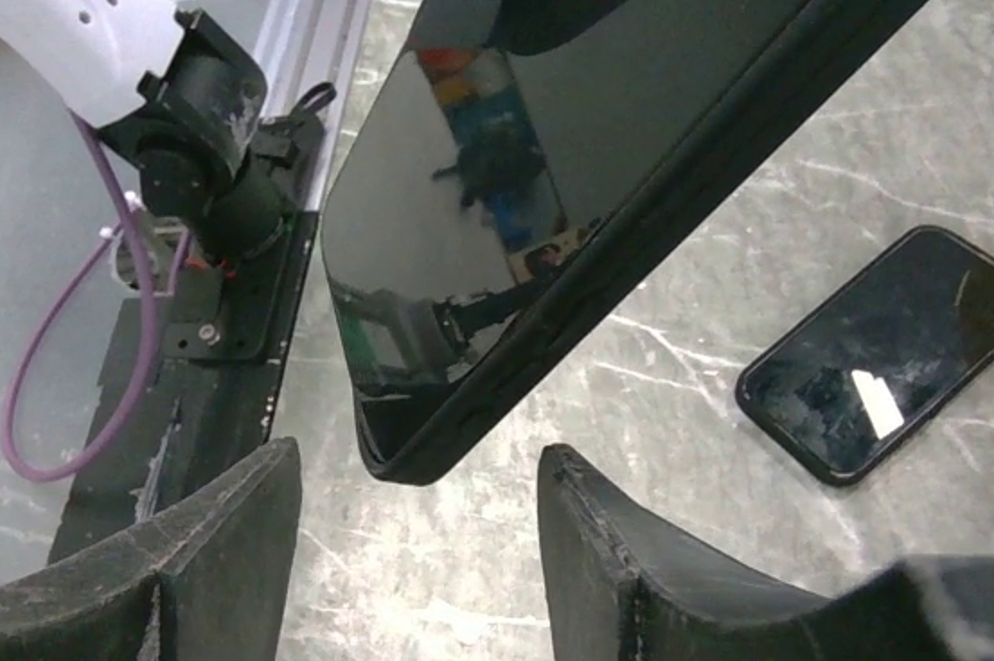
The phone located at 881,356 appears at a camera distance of 39.0 cm.
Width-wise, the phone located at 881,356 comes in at 7.6 cm.
